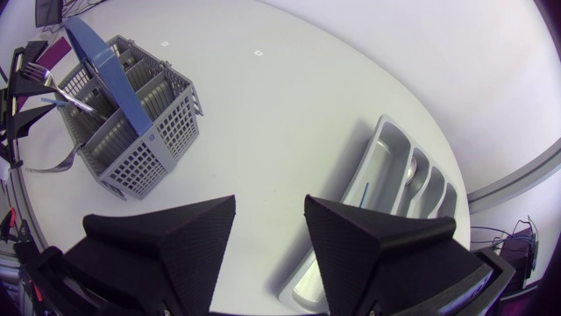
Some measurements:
Tell me how far into the scene the spot at (151, 181) sits, measured from the camera. (in millimeters) Leave out the unit.
=> 233
how much farther is the spot at (148, 42) compared to the spot at (210, 190)
(in millimeters) Leave out the unit.
=> 109
i need the depth for the spot at (350, 118)
(in millimeters) Leave out the unit.
=> 386
